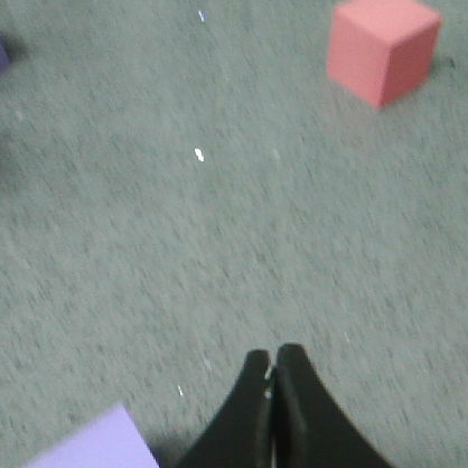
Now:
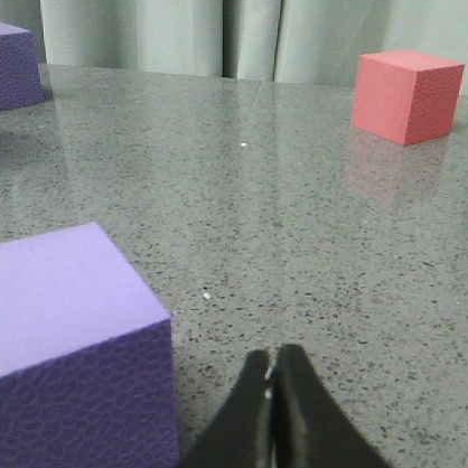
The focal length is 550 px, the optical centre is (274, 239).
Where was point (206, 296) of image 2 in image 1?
[208, 365]
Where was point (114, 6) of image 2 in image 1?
out of view
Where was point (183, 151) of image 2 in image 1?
[164, 145]
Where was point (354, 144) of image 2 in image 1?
[330, 113]
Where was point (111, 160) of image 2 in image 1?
[98, 169]
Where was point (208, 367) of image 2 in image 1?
hidden
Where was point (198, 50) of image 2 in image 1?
out of view
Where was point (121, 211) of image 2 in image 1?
[121, 252]
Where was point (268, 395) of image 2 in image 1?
on the gripper
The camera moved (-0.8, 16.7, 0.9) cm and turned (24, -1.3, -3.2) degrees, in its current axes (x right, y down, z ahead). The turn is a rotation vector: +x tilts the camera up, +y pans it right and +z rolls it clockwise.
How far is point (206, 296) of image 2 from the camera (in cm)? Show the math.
Match in image 1: (208, 365)
Lens distortion: small
Corrected for the turn = (208, 365) rotated by (-24, 1.3, 3.2) degrees = (192, 646)
Shift in y = 646 - 296 = 350 px
Pixels from centre = 646 - 239 = 407 px
Depth = (focal length * move down - pixels from centre * move ahead) / shift = (550 * 16.7 - 407 * 0.9) / 350 = (9185 - 366.3) / 350 = 8818.7 / 350 = 25.2 cm
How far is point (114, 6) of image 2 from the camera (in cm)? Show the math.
Match in image 1: out of view, so can't triangulate
Depth by eye ≈ 60.5 cm
